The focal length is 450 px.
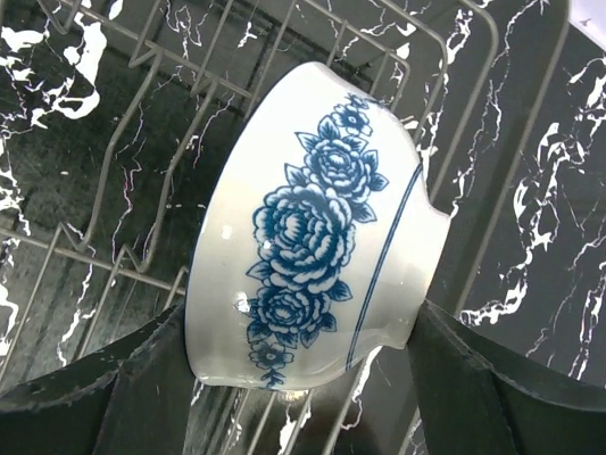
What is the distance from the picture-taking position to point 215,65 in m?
0.255

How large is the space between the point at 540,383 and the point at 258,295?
0.213 feet

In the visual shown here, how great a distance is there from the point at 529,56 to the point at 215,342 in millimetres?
318

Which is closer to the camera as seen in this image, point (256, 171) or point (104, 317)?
point (256, 171)

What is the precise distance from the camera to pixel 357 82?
282 millimetres

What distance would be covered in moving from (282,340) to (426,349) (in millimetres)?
41

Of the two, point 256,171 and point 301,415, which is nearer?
point 256,171

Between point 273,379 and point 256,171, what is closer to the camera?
point 273,379

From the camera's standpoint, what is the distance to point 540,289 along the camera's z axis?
0.344 meters

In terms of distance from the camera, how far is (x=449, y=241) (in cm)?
31.3

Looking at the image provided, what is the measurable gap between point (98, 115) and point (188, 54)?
0.059m

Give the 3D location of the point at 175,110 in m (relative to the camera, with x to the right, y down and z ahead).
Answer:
(-0.070, -0.064, 0.250)

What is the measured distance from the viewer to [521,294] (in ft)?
1.109

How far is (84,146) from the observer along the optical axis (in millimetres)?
236

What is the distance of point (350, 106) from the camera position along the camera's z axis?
0.417 ft

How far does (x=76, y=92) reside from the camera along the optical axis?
0.233 meters

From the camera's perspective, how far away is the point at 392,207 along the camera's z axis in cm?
12.0

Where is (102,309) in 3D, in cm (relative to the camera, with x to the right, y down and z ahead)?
(-11.0, 4.6, 24.5)

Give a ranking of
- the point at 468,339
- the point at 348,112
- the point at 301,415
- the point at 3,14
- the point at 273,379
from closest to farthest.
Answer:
the point at 273,379, the point at 468,339, the point at 348,112, the point at 3,14, the point at 301,415

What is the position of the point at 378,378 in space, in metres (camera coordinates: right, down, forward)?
(0.014, 0.028, 0.080)

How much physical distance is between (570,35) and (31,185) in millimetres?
375

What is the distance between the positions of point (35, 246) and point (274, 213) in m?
0.181

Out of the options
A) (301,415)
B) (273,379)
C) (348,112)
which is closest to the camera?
(273,379)
